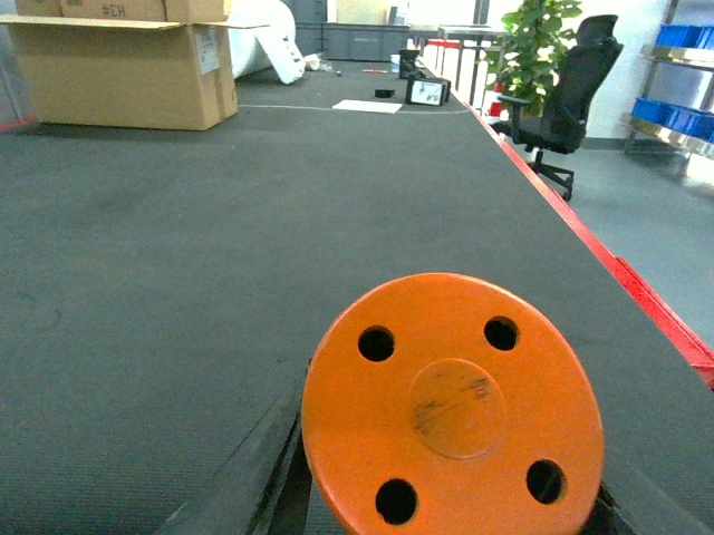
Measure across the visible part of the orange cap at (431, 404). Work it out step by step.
Physical span ≈ 4.5 cm
Edge pixels: (304, 404), (596, 404)
Apparent span = 596 − 304 = 292 px
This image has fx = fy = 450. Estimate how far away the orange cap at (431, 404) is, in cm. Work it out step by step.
Distance = focal length × physical span / apparent span = 450 × 4.5 / 292 = 6.9 cm
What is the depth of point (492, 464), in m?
0.066
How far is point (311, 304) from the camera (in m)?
0.504
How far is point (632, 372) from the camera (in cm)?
43.0
